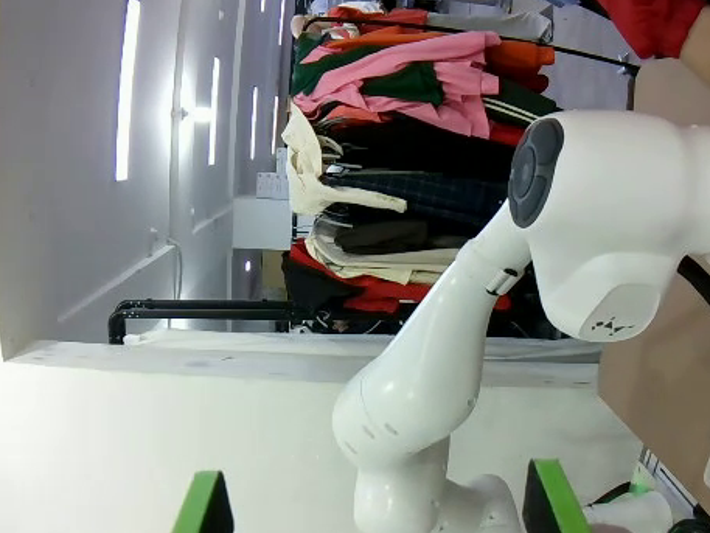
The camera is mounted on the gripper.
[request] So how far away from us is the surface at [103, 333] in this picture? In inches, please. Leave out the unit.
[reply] 100.7
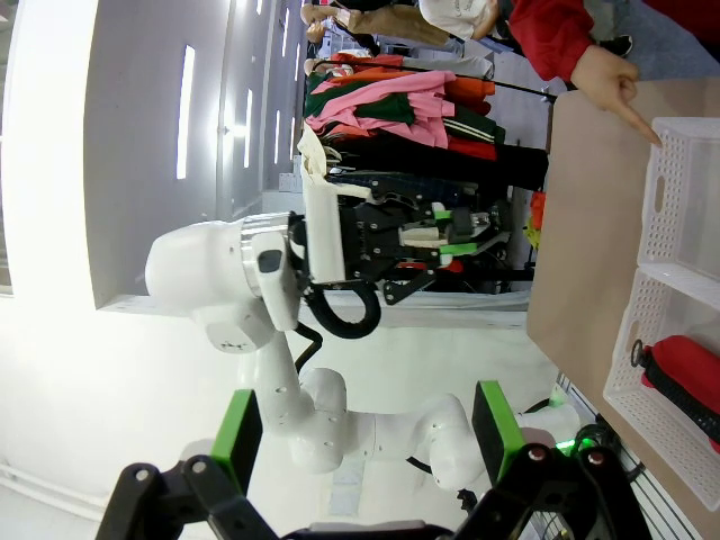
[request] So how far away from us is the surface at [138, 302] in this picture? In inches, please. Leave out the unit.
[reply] 67.8
